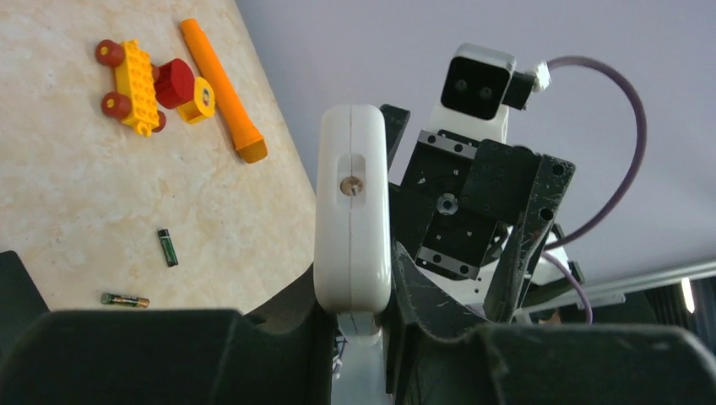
What's the range from the camera to the spot at (138, 89)? 39.9 centimeters
What's the range from the camera to the spot at (560, 131)? 78.2 centimeters
What's the range from the camera to the spot at (157, 304)? 37.7 centimeters
What's the range from the camera to the spot at (128, 87)? 39.3 centimeters
